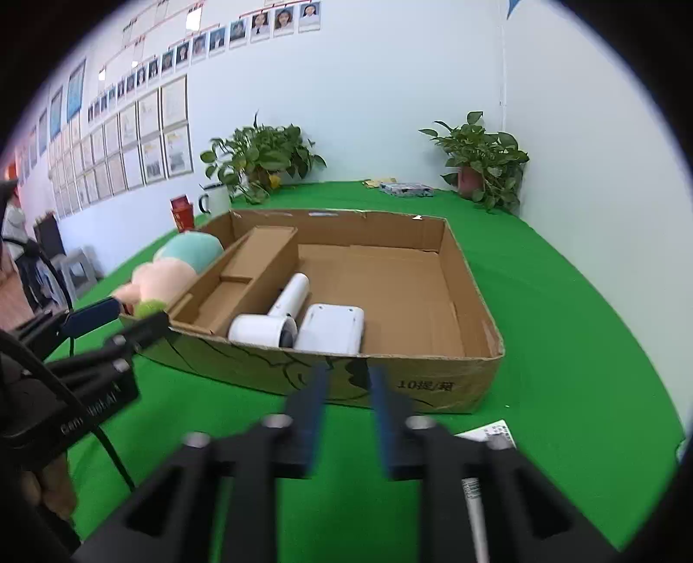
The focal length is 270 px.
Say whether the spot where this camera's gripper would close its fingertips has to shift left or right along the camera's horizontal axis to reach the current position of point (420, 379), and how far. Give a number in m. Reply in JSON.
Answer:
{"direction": "right", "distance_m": 0.050}

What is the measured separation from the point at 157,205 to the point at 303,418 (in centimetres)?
176.1

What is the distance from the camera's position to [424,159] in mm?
990

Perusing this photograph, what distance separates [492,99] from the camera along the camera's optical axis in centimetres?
76.4

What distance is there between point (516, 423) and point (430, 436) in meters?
0.19

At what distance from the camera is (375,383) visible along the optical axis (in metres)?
0.10

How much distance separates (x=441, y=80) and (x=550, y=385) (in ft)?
3.75

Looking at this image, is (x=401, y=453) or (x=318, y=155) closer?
(x=401, y=453)

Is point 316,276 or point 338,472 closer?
point 338,472

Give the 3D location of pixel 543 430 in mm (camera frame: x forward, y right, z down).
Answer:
(176, 181, 122)

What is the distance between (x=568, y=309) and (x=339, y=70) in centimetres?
114.8

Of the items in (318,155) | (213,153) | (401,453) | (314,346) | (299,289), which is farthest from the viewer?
(318,155)

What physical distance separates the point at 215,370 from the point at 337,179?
3.482ft

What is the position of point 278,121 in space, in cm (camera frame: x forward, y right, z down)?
(95.9, -31.3, -78.8)

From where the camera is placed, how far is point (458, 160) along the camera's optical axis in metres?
0.77

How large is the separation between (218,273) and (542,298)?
0.49m

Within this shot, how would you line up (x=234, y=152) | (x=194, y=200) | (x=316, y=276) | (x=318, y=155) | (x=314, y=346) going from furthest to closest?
(x=194, y=200) > (x=318, y=155) > (x=234, y=152) > (x=316, y=276) > (x=314, y=346)

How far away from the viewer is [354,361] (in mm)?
178

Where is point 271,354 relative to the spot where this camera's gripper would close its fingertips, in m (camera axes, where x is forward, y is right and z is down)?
(0.057, -0.057, 0.004)

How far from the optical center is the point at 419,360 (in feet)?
0.56

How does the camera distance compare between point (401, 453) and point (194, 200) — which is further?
point (194, 200)

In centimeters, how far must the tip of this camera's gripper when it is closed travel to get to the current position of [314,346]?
11.2

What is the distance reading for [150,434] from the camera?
0.17 metres

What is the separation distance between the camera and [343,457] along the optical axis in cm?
17.8

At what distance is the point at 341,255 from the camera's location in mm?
445

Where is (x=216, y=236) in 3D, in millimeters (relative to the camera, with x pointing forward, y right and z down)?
(449, -250, -118)

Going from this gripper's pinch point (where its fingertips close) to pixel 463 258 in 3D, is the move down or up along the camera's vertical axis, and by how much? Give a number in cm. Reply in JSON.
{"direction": "up", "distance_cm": 8.5}
